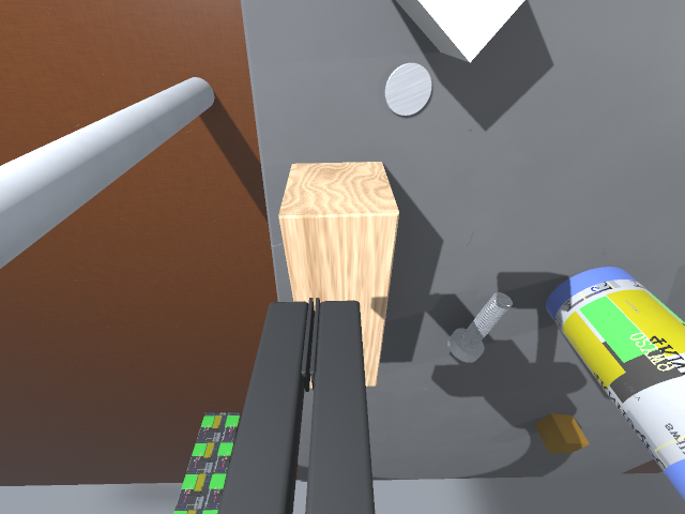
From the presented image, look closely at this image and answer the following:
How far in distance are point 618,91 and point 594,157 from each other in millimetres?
37

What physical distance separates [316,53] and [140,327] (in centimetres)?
199.5

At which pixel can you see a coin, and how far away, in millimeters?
(408, 89), 152 millimeters

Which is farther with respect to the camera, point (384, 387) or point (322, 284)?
point (384, 387)

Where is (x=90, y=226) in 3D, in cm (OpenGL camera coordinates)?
(-107.5, 13.0, -124.5)

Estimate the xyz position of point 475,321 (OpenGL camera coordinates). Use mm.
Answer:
(118, -57, -259)

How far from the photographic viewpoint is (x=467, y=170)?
18.4 cm

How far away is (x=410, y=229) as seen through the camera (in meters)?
0.211

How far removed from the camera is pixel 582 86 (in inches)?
6.11

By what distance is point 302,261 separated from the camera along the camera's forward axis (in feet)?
0.484

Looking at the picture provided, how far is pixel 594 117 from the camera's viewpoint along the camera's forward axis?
0.165 metres

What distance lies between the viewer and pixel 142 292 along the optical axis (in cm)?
151.0

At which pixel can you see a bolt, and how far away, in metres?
(478, 329), 0.258 metres

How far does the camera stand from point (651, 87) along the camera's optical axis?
0.513ft

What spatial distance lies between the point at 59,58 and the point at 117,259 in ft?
2.654

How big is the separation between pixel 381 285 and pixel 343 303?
0.231 feet

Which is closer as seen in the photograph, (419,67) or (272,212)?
(419,67)

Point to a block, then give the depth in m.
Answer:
(343, 242), 0.141 m

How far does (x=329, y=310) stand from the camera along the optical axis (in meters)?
0.091

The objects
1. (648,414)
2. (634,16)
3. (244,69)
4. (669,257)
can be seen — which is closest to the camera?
(634,16)
